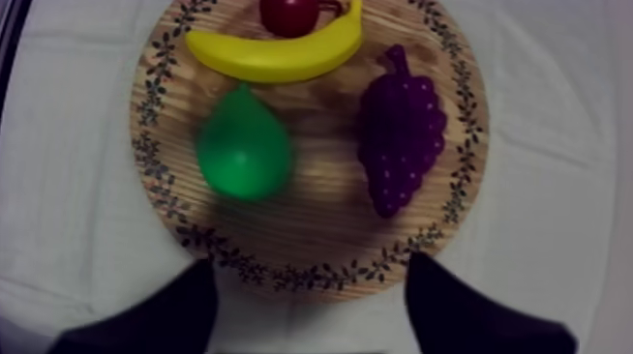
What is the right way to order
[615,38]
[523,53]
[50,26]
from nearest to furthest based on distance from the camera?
[50,26]
[523,53]
[615,38]

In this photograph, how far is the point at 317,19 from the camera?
26.5 centimetres

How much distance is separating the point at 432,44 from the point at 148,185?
25.9 cm

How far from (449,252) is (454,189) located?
6.0 centimetres

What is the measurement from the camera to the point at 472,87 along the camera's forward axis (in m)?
0.305

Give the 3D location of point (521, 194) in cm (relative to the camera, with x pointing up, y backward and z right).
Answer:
(-1.7, -33.1, 20.1)

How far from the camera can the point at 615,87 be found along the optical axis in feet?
1.168

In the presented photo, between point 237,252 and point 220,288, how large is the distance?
3.7 cm

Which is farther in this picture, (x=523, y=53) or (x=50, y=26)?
(x=523, y=53)

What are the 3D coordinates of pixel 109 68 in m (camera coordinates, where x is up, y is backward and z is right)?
(0.087, -0.259, -0.166)

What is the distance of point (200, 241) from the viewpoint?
0.876ft

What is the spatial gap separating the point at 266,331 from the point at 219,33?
0.243 metres

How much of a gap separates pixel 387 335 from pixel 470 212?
134 millimetres

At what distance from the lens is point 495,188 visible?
12.78 inches

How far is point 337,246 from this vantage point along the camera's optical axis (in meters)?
0.289

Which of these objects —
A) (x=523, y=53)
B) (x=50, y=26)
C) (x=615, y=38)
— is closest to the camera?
(x=50, y=26)

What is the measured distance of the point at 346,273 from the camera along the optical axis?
28.8 centimetres

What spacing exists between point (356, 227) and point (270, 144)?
0.343ft

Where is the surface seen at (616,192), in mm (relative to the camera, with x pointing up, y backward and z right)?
(-19, -359, 372)

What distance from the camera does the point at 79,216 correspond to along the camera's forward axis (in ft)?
0.852

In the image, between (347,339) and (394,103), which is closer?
(394,103)

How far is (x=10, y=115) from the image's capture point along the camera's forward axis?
0.795ft

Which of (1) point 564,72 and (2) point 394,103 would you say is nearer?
(2) point 394,103
